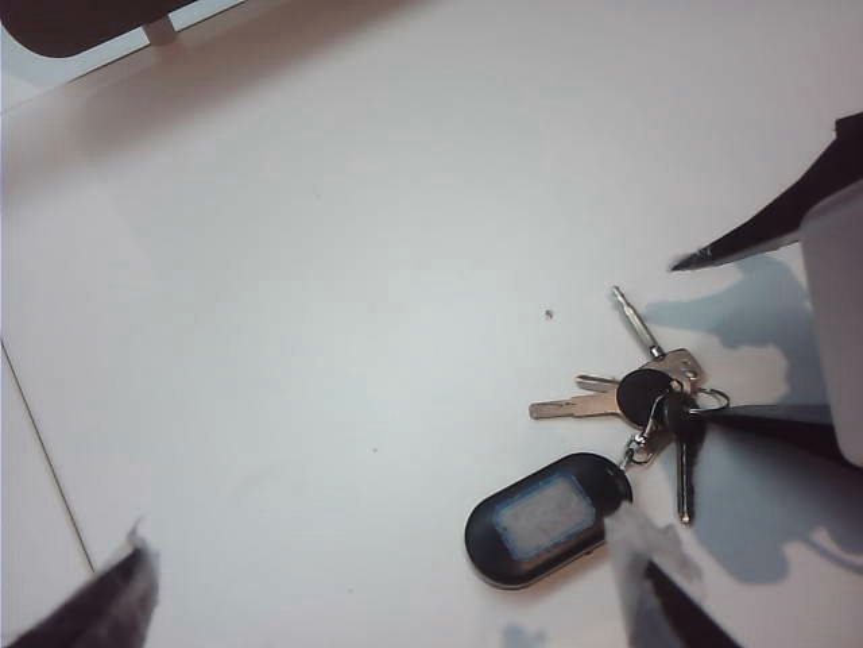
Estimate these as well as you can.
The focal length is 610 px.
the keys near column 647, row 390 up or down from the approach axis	down
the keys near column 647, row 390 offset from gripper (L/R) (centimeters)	9.8 right
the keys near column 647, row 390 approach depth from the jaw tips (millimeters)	158
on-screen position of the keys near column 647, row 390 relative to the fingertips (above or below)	above
